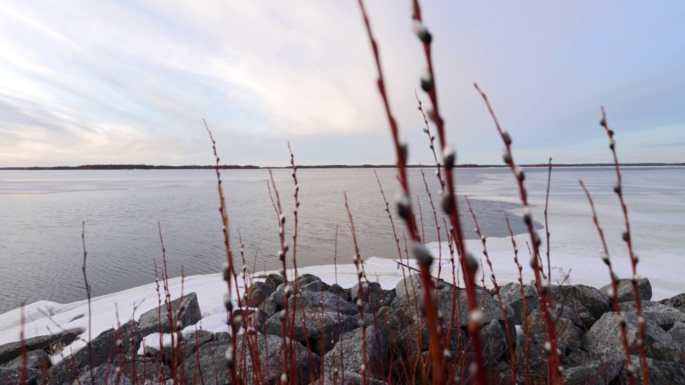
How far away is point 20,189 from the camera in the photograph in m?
32.5

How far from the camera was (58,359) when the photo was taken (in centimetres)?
438

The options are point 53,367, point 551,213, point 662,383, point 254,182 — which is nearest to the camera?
point 662,383

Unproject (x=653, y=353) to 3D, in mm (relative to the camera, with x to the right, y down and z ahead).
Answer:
(3149, 1627, 3467)

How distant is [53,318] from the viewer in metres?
6.03

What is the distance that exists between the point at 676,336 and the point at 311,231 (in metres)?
10.5

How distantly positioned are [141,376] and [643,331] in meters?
3.36

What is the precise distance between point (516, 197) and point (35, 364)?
23.7m

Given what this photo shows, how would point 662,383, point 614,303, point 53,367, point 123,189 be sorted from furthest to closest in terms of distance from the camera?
point 123,189, point 53,367, point 662,383, point 614,303

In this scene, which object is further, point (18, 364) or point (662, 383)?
point (18, 364)

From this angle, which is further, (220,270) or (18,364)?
(220,270)

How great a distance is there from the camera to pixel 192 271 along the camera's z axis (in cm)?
882

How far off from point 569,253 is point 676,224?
6.49 meters

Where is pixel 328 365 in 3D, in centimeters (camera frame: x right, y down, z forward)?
(-12, 140, 278)

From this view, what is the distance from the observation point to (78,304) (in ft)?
22.4

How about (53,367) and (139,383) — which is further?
(53,367)

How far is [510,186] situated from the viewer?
31484mm

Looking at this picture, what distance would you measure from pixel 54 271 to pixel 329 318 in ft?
28.7

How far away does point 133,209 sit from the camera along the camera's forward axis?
60.0ft

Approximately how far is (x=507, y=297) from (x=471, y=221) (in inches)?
348

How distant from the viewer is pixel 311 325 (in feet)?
13.3

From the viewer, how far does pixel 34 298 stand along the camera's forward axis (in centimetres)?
734

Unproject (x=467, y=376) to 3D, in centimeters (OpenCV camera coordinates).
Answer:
(106, 156, 290)
